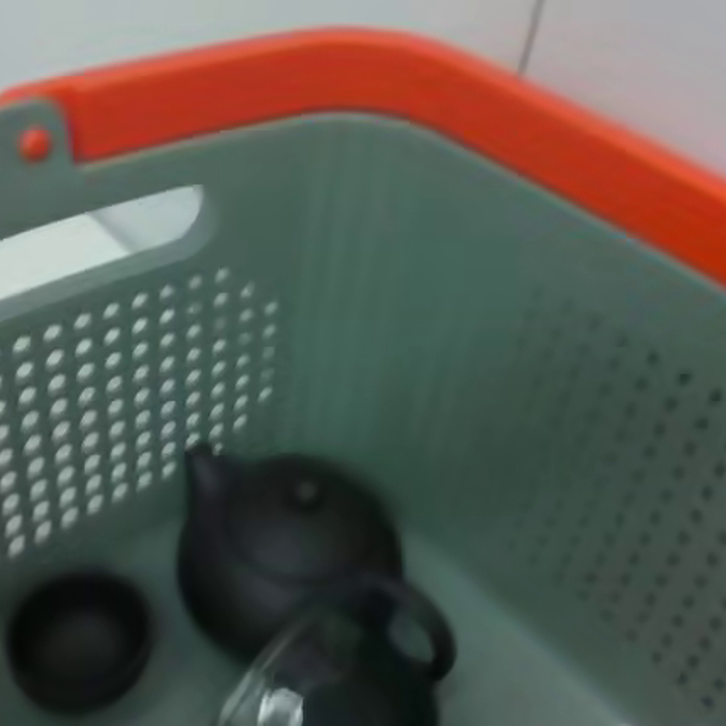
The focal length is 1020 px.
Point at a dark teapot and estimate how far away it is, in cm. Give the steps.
Pixel: (280, 530)
Opposite edges: (179, 548), (402, 565)
Span in the image = √((402 − 179)² + (565 − 548)²) = 224 px
True span ≈ 8.1 cm
Depth = focal length × true span ÷ span in the image = 1020 × 8.1 ÷ 224 = 36.9 cm
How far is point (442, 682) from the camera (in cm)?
36.9
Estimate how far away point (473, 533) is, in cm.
38.6
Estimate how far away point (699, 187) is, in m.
0.274
